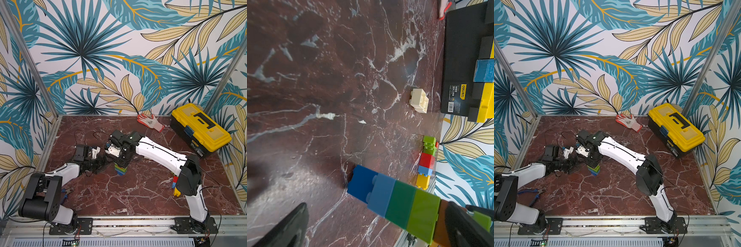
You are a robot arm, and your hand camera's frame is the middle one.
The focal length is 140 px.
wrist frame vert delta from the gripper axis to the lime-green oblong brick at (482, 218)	Down 0.9 cm.
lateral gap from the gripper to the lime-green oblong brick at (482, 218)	Right 7.3 cm.
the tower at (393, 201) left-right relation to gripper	Right.
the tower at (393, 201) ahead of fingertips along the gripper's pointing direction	2.1 cm.
